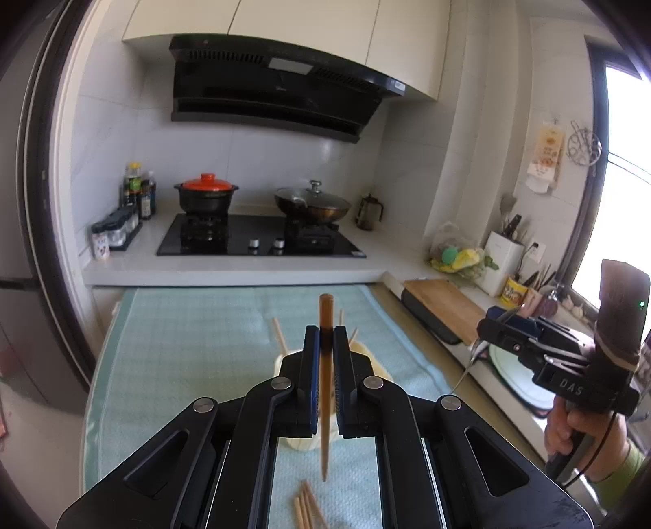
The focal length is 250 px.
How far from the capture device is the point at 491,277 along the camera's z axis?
2.897 feet

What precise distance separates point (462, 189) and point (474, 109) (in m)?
0.387

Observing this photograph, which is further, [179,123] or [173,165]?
[173,165]

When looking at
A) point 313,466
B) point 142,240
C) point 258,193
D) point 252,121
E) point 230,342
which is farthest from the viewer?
point 258,193

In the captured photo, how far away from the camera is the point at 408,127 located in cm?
103.9

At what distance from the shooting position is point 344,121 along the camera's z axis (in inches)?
39.61

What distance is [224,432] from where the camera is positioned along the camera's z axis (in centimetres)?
6.0

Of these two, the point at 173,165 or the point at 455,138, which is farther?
the point at 173,165

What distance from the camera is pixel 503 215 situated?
2.946 feet

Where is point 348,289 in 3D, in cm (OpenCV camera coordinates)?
(8.2, 6.7, 82.2)

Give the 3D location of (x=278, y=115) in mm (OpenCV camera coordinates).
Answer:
(-193, -667, 930)

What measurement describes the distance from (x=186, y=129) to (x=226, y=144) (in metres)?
0.211

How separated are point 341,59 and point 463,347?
992mm

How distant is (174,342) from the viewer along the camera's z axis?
18.50 inches

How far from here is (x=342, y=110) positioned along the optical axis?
0.953 metres

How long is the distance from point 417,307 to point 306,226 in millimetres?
518

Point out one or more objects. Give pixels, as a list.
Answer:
- dark chopstick (326, 391)

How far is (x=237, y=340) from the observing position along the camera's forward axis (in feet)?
1.750
